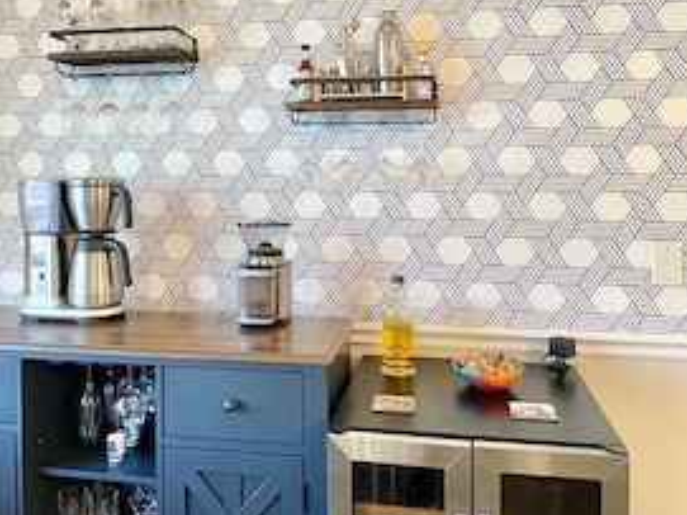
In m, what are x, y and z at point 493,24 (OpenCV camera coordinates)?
(0.45, -0.72, 2.28)

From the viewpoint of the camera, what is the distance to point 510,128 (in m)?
2.30

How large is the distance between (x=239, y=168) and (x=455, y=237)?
73 centimetres

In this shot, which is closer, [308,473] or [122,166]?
[308,473]

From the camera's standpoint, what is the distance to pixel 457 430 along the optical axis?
5.87 ft

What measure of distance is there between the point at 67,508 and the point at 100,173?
1.05 meters

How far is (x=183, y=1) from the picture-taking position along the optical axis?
7.93 feet

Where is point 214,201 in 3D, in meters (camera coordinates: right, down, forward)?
(-0.43, -0.19, 2.48)

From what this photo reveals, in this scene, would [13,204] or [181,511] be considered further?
[13,204]

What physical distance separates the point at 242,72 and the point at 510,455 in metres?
1.43

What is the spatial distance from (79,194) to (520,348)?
1423 millimetres

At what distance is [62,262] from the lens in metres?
2.28

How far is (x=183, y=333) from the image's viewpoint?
2.14 metres

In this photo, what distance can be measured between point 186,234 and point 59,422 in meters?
0.70

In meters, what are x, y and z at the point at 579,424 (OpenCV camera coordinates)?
(0.54, 0.38, 1.83)

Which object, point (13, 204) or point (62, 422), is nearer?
point (62, 422)

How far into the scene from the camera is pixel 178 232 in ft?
8.25

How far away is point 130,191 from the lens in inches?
99.5

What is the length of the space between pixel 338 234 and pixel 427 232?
280mm

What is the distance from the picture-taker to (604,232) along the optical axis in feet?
7.52

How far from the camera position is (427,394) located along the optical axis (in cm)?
205
